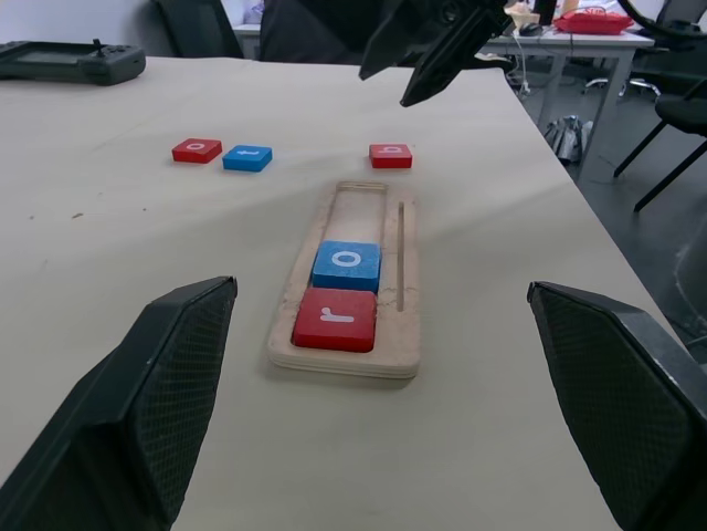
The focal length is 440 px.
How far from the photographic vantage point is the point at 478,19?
278mm

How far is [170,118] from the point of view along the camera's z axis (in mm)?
469

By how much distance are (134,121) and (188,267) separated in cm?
30.8

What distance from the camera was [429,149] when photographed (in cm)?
39.6

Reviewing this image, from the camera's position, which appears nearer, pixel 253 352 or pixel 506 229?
pixel 253 352

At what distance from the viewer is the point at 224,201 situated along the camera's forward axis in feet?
1.011

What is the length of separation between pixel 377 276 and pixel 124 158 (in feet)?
0.921

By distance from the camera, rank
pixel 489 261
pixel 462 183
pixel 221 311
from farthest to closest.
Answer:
pixel 462 183
pixel 489 261
pixel 221 311

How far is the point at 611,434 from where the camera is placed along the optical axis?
7.2 centimetres

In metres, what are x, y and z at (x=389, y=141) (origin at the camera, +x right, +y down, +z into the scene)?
(0.032, -0.119, 0.413)

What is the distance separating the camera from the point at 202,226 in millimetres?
278

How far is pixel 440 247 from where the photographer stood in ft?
0.857

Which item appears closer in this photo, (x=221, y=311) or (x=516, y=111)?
(x=221, y=311)

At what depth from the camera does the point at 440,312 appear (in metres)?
0.213

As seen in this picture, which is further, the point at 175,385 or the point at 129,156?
the point at 129,156

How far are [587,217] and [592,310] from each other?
25.4 centimetres

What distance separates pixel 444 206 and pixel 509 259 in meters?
0.072

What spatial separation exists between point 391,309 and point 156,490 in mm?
150

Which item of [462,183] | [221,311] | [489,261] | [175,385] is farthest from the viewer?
[462,183]

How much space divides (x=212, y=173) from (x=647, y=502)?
0.345m

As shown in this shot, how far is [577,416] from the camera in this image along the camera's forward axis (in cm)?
8.4

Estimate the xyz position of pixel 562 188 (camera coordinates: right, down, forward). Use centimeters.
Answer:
(15.9, -6.0, 33.3)

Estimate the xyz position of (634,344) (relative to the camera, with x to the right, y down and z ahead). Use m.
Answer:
(0.043, 0.012, 0.067)
